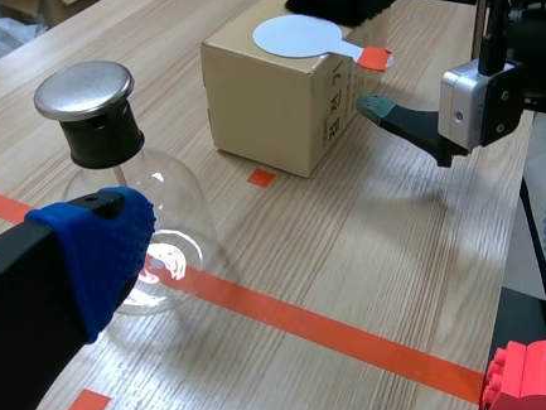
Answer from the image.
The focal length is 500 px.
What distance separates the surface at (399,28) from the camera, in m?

0.607 m

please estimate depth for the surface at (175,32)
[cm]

62.7 cm

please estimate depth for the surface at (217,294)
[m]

0.348 m

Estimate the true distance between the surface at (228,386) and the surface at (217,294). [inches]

2.6 in

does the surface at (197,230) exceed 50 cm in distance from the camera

no

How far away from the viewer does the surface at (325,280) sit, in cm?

35.1 cm

